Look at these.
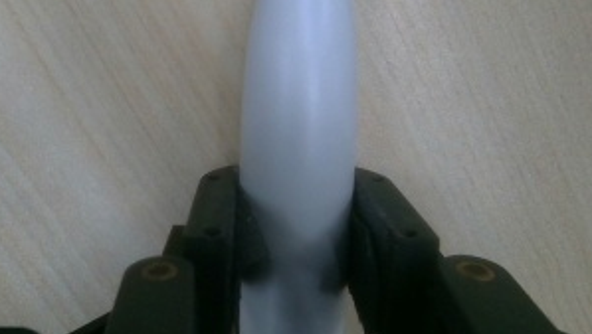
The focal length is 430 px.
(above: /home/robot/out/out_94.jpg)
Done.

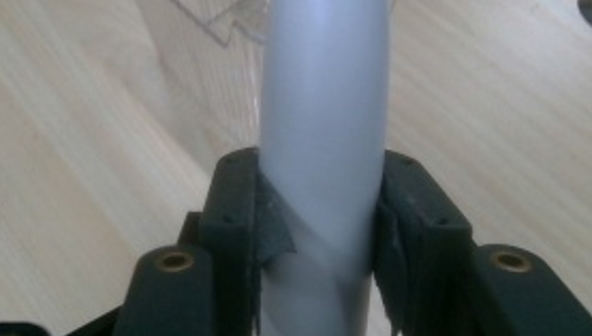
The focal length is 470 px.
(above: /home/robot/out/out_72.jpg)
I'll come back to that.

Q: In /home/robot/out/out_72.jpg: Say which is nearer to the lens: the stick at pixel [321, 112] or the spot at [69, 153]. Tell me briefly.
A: That would be the stick at pixel [321, 112].
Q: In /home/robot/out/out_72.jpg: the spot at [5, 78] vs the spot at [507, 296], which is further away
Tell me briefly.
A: It's the spot at [5, 78].
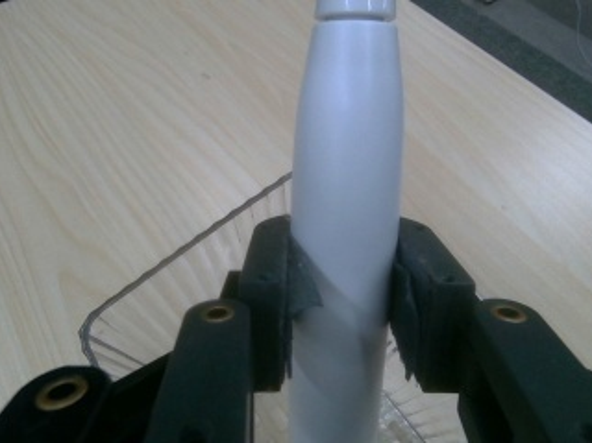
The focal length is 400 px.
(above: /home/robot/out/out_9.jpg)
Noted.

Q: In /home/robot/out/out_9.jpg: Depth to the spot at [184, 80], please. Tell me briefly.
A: Depth: 0.308 meters.
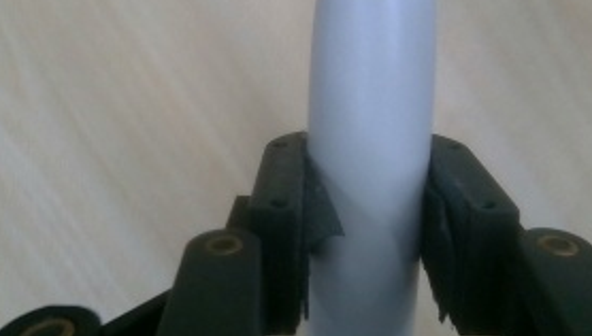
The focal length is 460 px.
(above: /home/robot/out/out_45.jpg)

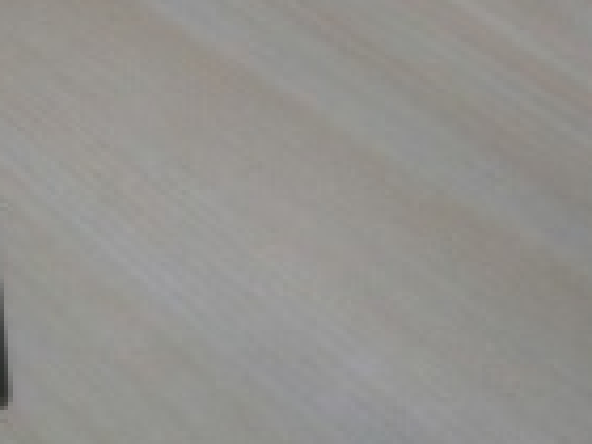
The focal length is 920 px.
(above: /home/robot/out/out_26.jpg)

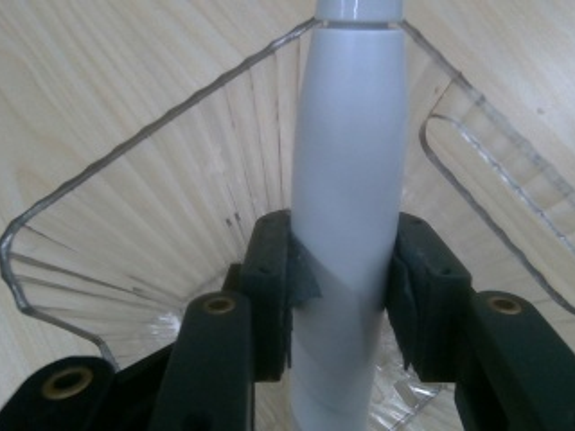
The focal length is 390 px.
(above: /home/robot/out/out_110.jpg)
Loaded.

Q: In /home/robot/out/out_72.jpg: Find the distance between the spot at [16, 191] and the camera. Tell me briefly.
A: 0.233 meters or so.
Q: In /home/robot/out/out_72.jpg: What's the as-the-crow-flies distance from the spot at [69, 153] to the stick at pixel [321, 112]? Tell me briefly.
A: I get 0.204 meters.
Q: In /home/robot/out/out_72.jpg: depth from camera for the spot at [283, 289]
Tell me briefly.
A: 0.093 meters from the camera.
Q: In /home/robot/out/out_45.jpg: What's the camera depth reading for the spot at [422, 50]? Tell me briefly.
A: 0.082 meters, roughly.
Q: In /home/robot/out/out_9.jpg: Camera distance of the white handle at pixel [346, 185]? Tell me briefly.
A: The white handle at pixel [346, 185] sits about 0.083 meters away.
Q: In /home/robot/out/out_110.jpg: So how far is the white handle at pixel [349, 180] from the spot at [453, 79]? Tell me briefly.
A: Straight line: 0.170 meters.
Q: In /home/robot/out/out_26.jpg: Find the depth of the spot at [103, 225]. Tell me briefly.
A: I'd estimate 0.178 meters.
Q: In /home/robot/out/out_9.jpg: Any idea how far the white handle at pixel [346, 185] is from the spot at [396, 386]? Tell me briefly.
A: Roughly 0.155 meters.
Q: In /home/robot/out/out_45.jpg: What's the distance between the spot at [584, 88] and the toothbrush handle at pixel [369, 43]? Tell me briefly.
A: That's roughly 0.149 meters.
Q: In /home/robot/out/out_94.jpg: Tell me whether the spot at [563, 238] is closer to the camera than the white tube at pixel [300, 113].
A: No.
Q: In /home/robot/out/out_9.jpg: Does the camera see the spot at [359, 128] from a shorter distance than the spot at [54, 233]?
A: Yes.
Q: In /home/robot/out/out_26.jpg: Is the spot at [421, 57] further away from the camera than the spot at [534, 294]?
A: Yes.
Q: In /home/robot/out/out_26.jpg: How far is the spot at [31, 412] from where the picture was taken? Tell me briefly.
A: I'd say 0.159 meters.
